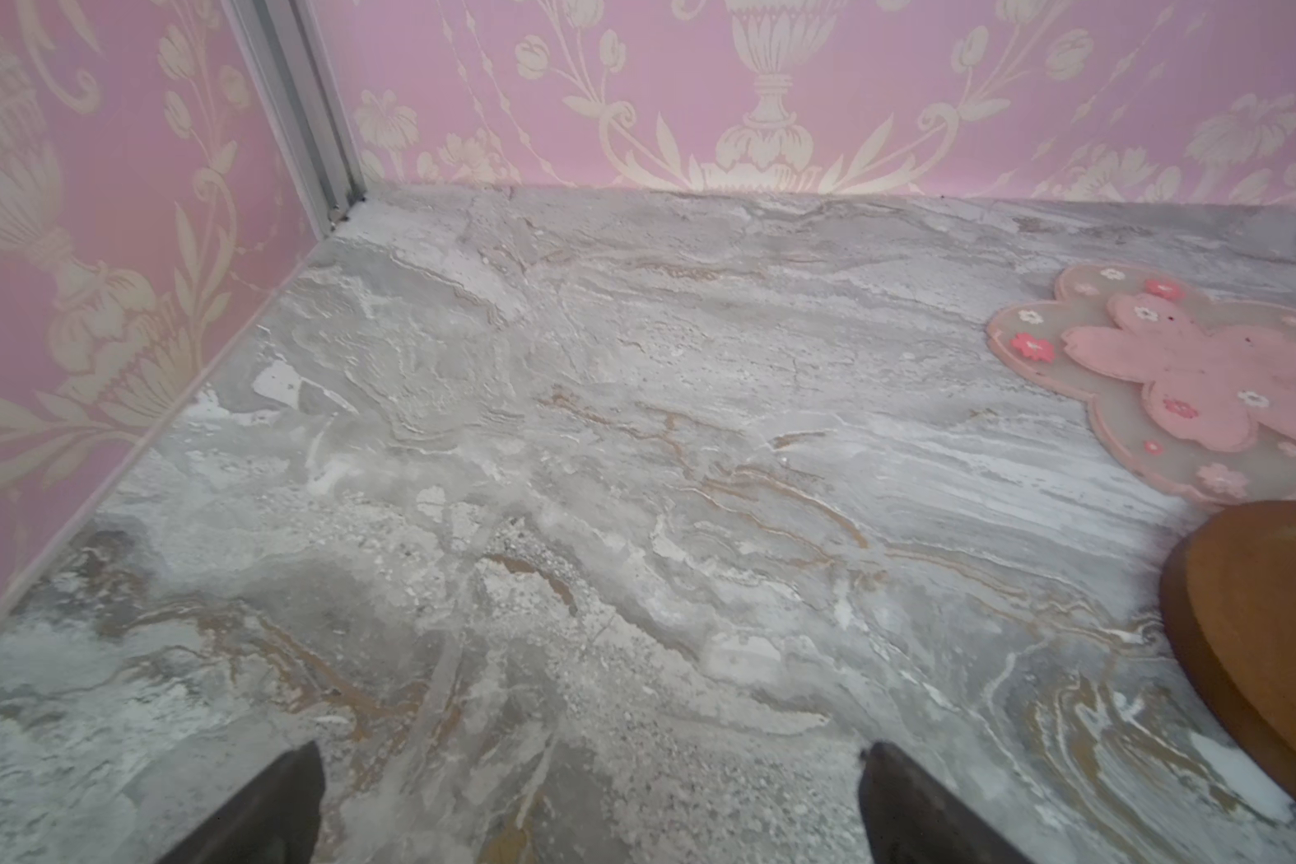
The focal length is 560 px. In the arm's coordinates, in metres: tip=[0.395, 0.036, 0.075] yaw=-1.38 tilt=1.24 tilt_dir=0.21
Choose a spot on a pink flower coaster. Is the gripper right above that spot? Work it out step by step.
Pink flower coaster: pixel (1235, 396)
Going straight down, the gripper lands at: (592, 860)
Error right in the image ≈ 0.265 m
Error up in the image ≈ 0.143 m
Image right, in the arm's axes = (cos(yaw), sin(yaw)) = (cos(-1.38), sin(-1.38)) = (0.190, -0.982)
Image up, in the arm's axes = (-sin(yaw), cos(yaw)) = (0.982, 0.190)
Move = error right · image right + error up · image up = 0.265 · (0.190, -0.982) + 0.143 · (0.982, 0.190) = (0.191, -0.233) m
New position = tip + move = (0.395, 0.036) + (0.191, -0.233) = (0.586, -0.197) m
Distance to move = √(0.191² + (-0.233)²) = 0.301 m
Lined up (within 0.02 m)? 0.301 ≥ 0.02, so no
